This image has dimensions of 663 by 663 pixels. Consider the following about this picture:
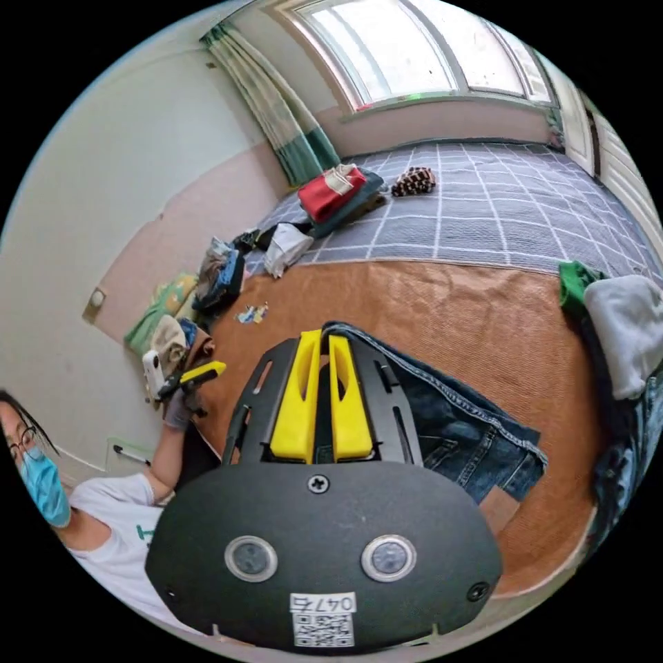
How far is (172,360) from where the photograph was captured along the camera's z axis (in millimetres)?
794

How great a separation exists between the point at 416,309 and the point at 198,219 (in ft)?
6.757

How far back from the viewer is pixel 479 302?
0.471 m

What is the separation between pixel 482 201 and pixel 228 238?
213.7 cm

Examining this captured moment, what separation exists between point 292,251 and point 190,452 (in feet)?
3.564

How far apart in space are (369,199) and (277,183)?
6.187ft

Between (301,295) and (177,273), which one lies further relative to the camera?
(177,273)

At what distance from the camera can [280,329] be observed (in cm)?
76.3

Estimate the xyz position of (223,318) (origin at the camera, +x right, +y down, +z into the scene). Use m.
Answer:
(-0.662, -0.114, 1.041)

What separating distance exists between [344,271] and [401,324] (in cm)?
35.5

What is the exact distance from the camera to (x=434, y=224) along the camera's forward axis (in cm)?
70.8

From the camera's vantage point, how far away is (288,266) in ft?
3.215

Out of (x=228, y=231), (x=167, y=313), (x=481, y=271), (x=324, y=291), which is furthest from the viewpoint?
(x=228, y=231)

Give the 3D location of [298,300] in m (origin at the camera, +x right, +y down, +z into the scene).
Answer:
(-0.155, -0.161, 0.808)

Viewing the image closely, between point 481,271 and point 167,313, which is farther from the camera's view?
point 167,313

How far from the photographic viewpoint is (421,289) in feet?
1.897

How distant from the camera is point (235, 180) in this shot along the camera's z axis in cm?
155.1

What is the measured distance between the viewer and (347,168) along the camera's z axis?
0.881 meters

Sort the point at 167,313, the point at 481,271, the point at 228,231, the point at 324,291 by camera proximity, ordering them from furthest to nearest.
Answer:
the point at 228,231 → the point at 167,313 → the point at 324,291 → the point at 481,271

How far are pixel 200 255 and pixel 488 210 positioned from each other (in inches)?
86.88

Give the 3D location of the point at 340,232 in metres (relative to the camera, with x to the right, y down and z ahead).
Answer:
(0.026, -0.557, 0.943)

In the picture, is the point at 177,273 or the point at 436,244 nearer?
the point at 436,244

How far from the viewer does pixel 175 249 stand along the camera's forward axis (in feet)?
4.247
